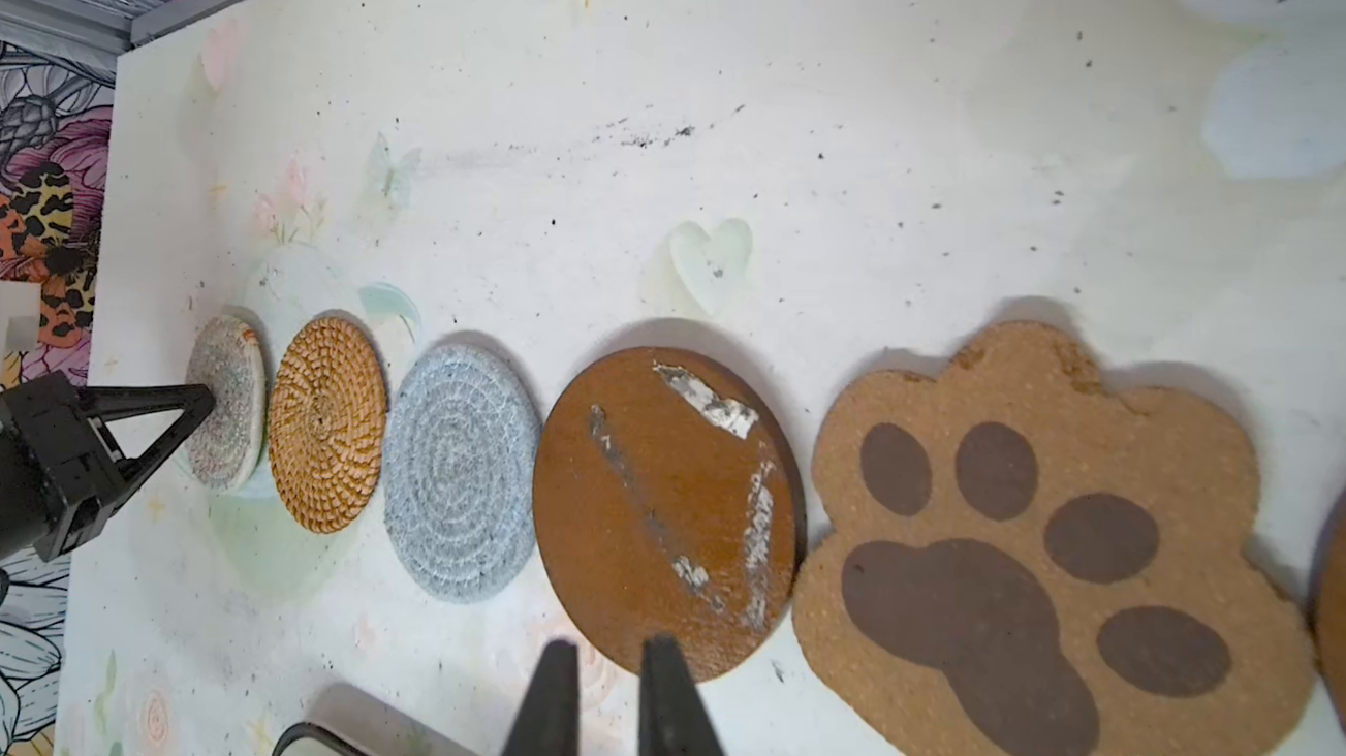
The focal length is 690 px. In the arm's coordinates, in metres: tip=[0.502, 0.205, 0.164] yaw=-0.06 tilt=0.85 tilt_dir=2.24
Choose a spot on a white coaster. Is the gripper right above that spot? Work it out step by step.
White coaster: pixel (228, 417)
Going straight down, the gripper lands at: (883, 509)
Offset right in the picture ≈ -0.382 m
Offset up in the picture ≈ 0.012 m
Picture right, in the arm's axes = (cos(yaw), sin(yaw)) = (cos(-0.06), sin(-0.06)) = (0.998, -0.060)
Picture up, in the arm's axes = (-sin(yaw), cos(yaw)) = (0.060, 0.998)
Move = offset right × picture right + offset up × picture up = -0.382 × (0.998, -0.060) + 0.012 × (0.060, 0.998) = (-0.381, 0.035) m
Goal = tip + move = (0.502, 0.205) + (-0.381, 0.035) = (0.121, 0.240) m
Length of the move = √((-0.381)² + 0.035²) = 0.383 m
Lined up (within 0.02 m)? 0.383 ≥ 0.02, so no
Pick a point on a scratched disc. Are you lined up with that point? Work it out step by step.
Scratched disc: pixel (664, 482)
Going straight down, the gripper lands at: (883, 509)
Offset right in the picture ≈ -0.073 m
Offset up in the picture ≈ 0.002 m
Picture right, in the arm's axes = (cos(yaw), sin(yaw)) = (cos(-0.06), sin(-0.06)) = (0.998, -0.060)
Picture up, in the arm's axes = (-sin(yaw), cos(yaw)) = (0.060, 0.998)
Move = offset right × picture right + offset up × picture up = -0.073 × (0.998, -0.060) + 0.002 × (0.060, 0.998) = (-0.073, 0.006) m
Goal = tip + move = (0.502, 0.205) + (-0.073, 0.006) = (0.429, 0.211) m
Length of the move = √((-0.073)² + 0.006²) = 0.073 m
Lined up (within 0.02 m)? 0.073 ≥ 0.02, so no
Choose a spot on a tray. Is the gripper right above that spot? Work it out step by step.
Tray: pixel (326, 741)
Going straight down, the gripper lands at: (883, 509)
Offset right in the picture ≈ -0.262 m
Offset up in the picture ≈ -0.128 m
Picture right, in the arm's axes = (cos(yaw), sin(yaw)) = (cos(-0.06), sin(-0.06)) = (0.998, -0.060)
Picture up, in the arm's axes = (-sin(yaw), cos(yaw)) = (0.060, 0.998)
Move = offset right × picture right + offset up × picture up = -0.262 × (0.998, -0.060) + (-0.128) × (0.060, 0.998) = (-0.269, -0.112) m
Goal = tip + move = (0.502, 0.205) + (-0.269, -0.112) = (0.233, 0.093) m
Length of the move = √((-0.269)² + (-0.112)²) = 0.291 m
Lined up (within 0.02 m)? 0.291 ≥ 0.02, so no
